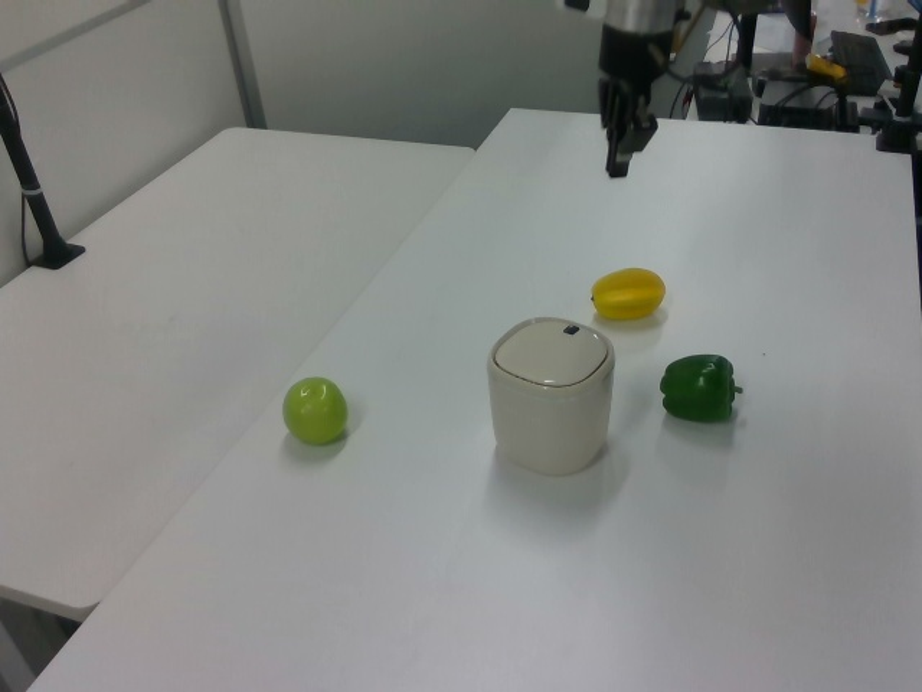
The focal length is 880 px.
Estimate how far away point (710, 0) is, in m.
0.786
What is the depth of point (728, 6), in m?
0.781
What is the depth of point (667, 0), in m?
0.868
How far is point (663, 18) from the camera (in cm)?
87.9
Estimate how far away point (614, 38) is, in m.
0.910
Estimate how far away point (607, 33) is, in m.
0.919
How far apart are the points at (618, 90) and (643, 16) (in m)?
0.107
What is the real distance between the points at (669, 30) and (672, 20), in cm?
3.9
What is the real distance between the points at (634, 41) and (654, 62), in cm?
3.4
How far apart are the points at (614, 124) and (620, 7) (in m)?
0.136
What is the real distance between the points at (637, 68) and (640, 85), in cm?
2.0
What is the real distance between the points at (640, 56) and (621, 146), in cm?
10.3
